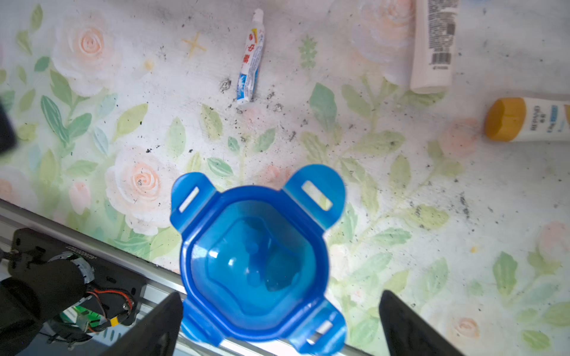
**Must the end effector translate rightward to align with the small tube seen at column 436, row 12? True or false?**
true

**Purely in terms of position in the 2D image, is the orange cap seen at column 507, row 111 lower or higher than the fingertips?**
higher

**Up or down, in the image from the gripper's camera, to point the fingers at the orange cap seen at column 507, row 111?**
up

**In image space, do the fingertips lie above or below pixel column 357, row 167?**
below

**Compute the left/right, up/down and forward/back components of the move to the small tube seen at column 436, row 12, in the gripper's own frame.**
15.9 cm to the right / 14.5 cm up / 19.7 cm forward

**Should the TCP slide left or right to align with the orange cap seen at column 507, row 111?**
right

